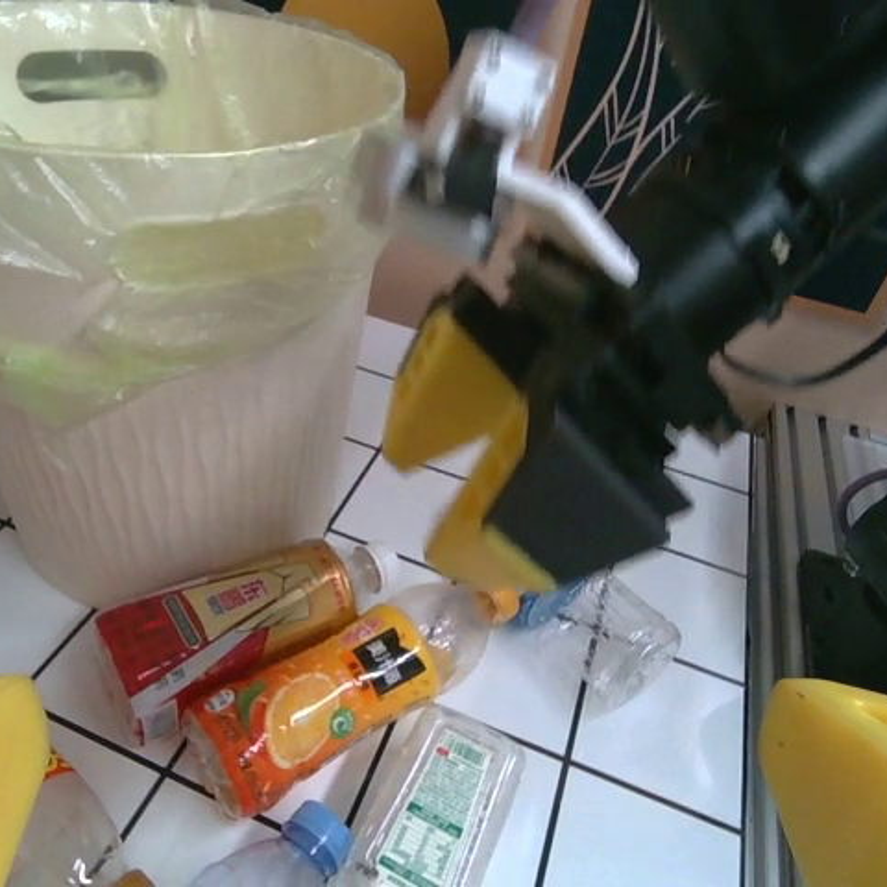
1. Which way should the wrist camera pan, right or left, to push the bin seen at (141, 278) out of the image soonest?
Right.
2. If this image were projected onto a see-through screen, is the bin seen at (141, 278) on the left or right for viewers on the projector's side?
Left.
